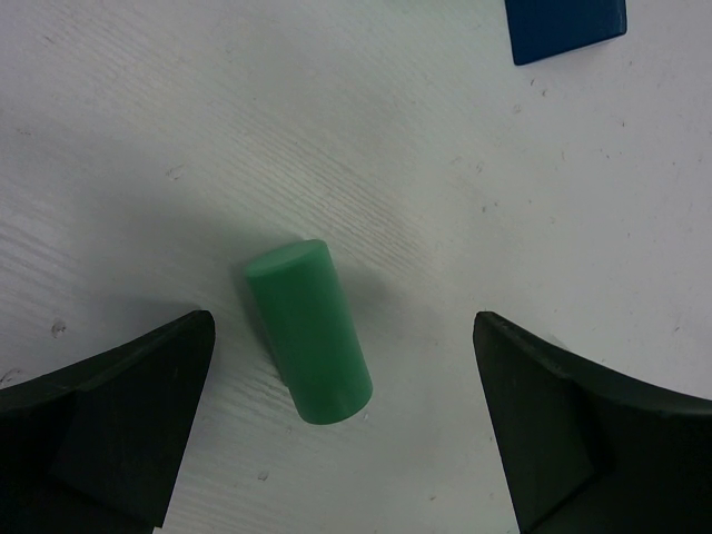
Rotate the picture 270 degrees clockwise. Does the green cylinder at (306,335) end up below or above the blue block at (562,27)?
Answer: Below.
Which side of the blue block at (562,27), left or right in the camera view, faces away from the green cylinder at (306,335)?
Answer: Right.
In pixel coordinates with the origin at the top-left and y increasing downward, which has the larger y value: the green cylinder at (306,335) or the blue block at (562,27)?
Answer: The green cylinder.
